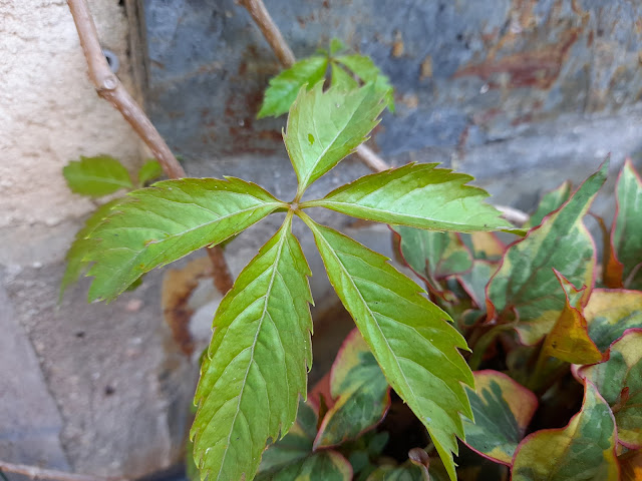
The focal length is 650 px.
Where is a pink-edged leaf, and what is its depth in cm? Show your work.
Position in the image: (539, 263)
Endpoints: (517, 329), (607, 160)
Size in the image = √((607 − 517)² + (329 − 160)²) = 191 px
True size ≈ 7.9 cm
Distance = focal length × true size / size in the image = 650 × 7.9 / 191 = 26.9 cm
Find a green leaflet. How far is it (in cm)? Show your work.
Position in the image: (417, 199)
Endpoints: (303, 203), (518, 229)
Size in the image = √((518 − 303)² + (229 − 203)²) = 217 px
True size ≈ 7.4 cm
Distance = focal length × true size / size in the image = 650 × 7.4 / 217 = 22.2 cm
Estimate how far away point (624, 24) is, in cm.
34.5
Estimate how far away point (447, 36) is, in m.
0.315
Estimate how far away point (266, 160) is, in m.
0.323
